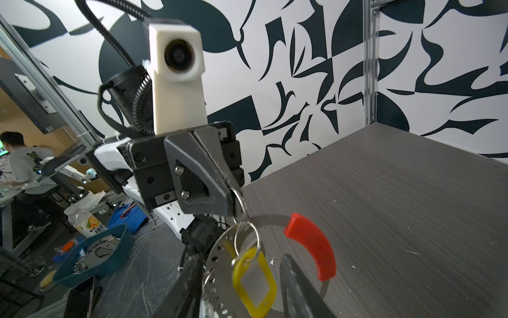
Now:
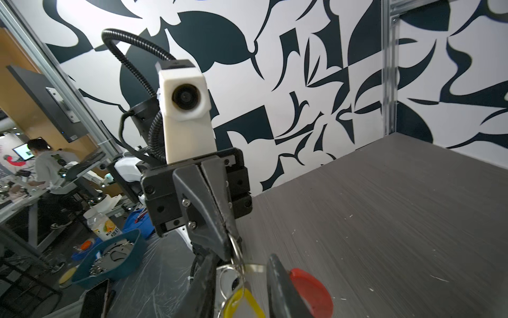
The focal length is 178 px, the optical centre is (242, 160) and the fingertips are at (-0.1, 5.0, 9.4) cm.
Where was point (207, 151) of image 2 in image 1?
[198, 124]
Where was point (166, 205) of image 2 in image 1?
[156, 176]
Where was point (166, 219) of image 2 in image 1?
[157, 191]
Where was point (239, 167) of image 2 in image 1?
[231, 140]
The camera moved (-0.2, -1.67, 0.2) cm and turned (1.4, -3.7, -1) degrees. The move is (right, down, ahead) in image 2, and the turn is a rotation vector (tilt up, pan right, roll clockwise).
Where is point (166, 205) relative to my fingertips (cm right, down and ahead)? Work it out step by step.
In image 1: (156, 176)
Lens distortion: small, but non-square pixels can throw off triangulation
Depth by eye ≈ 17.0 cm
Right of the camera ≈ -7.3 cm
Down from the camera ≈ 3.9 cm
From the fingertips = (right, down, depth) - fingertips = (-7.3, 3.9, 17.0) - (-0.1, 5.0, 9.4) = (-7.2, -1.1, 7.6) cm
Between the fingers? no
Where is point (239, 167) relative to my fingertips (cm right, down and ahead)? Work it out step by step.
In image 1: (231, 140)
Lens distortion: small, but non-square pixels can throw off triangulation
Depth by eye ≈ 19.6 cm
Right of the camera = (x - centre x) * depth / focal length = (239 - 242) * 19.6 / 178 = -0.3 cm
Down from the camera = (y - centre y) * depth / focal length = (167 - 160) * 19.6 / 178 = 0.8 cm
From the fingertips = (right, down, depth) - fingertips = (-0.3, 0.8, 19.6) - (-0.1, 5.0, 9.4) = (-0.2, -4.2, 10.2) cm
Between the fingers? no
